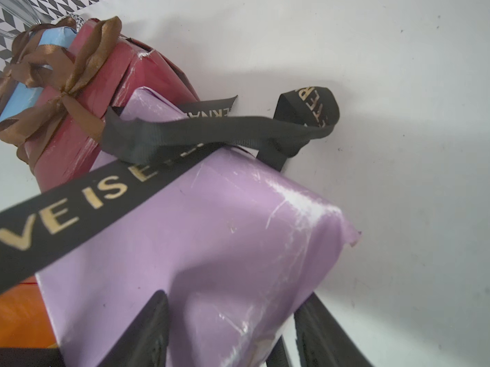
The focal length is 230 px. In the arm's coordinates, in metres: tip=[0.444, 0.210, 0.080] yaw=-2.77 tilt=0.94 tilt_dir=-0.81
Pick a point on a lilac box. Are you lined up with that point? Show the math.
Lilac box: pixel (193, 240)
Where the gripper would land if lowered straight down: (225, 300)
Gap right in the picture ≈ -0.006 m
Gap up in the picture ≈ 0.021 m
Picture right, in the arm's axes = (cos(yaw), sin(yaw)) = (cos(-2.77), sin(-2.77)) = (-0.932, -0.363)
Picture up, in the arm's axes = (-sin(yaw), cos(yaw)) = (0.363, -0.932)
Move = gap right * picture right + gap up * picture up = -0.006 * (-0.932, -0.363) + 0.021 * (0.363, -0.932) = (0.013, -0.017) m
Target = tip + move = (0.444, 0.210) + (0.013, -0.017) = (0.457, 0.193) m
Distance to move = sqrt(0.013^2 + (-0.017)^2) = 0.021 m
Lined up (within 0.02 m)? 0.021 >= 0.02, so no
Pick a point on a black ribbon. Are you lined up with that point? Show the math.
Black ribbon: pixel (71, 211)
Where the gripper would land if lowered straight down: (225, 300)
Gap right in the picture ≈ -0.030 m
Gap up in the picture ≈ 0.027 m
Picture right, in the arm's axes = (cos(yaw), sin(yaw)) = (cos(-2.77), sin(-2.77)) = (-0.932, -0.363)
Picture up, in the arm's axes = (-sin(yaw), cos(yaw)) = (0.363, -0.932)
Move = gap right * picture right + gap up * picture up = -0.030 * (-0.932, -0.363) + 0.027 * (0.363, -0.932) = (0.038, -0.014) m
Target = tip + move = (0.444, 0.210) + (0.038, -0.014) = (0.482, 0.196) m
Distance to move = sqrt(0.038^2 + (-0.014)^2) = 0.040 m
Lined up (within 0.02 m)? 0.040 >= 0.02, so no
